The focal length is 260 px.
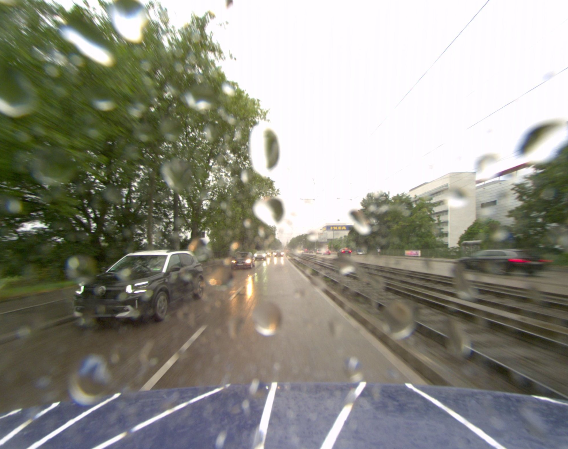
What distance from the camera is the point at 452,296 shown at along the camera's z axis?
391 inches

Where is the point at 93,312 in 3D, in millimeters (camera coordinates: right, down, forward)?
(-3756, 1726, 4860)

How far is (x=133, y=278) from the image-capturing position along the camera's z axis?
540cm

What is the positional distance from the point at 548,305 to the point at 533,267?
256 inches

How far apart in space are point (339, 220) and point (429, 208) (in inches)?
728

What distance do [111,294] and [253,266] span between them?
59.9ft

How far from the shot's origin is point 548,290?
10371 mm

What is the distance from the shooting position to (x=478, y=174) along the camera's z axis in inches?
3243

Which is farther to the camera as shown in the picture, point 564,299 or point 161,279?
point 564,299

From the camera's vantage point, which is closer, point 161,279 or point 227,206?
point 161,279

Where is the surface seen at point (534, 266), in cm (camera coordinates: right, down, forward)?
(1190, 204, 1279)

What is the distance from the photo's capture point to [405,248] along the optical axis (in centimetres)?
5187

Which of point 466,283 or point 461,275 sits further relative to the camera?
point 461,275

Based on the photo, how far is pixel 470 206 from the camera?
267ft

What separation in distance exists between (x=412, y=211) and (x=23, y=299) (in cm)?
5922

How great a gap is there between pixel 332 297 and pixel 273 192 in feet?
90.1

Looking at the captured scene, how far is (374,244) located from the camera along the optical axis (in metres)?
61.4

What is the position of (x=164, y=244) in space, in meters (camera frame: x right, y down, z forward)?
(-12.80, 2.20, 27.43)

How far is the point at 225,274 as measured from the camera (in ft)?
58.7

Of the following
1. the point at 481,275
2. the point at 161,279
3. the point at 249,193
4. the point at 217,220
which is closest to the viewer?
the point at 161,279

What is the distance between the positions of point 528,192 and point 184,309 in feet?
107

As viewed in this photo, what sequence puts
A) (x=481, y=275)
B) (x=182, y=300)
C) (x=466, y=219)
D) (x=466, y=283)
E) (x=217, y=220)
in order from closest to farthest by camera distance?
(x=182, y=300) < (x=466, y=283) < (x=481, y=275) < (x=217, y=220) < (x=466, y=219)

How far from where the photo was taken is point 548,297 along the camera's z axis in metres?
8.94
